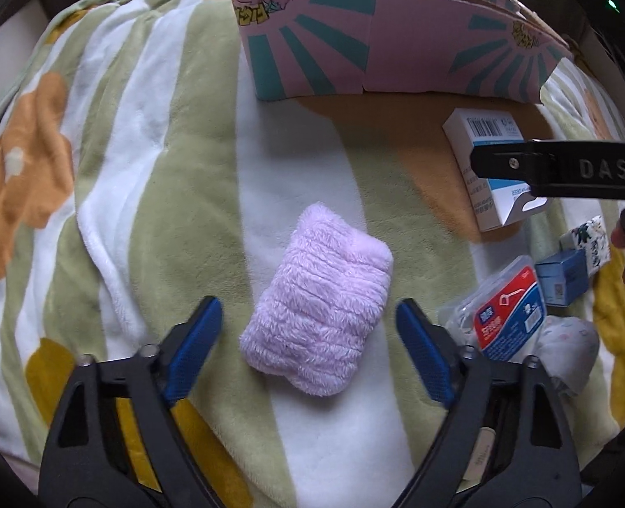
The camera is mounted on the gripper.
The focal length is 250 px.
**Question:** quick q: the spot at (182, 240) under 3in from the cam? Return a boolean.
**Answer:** False

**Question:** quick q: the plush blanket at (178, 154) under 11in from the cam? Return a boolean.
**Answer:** True

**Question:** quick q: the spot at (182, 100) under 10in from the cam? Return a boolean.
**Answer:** True

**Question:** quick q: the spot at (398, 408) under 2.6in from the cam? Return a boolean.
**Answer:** False

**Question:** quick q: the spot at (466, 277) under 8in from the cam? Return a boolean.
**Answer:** True

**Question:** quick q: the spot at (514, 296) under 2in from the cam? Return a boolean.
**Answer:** False

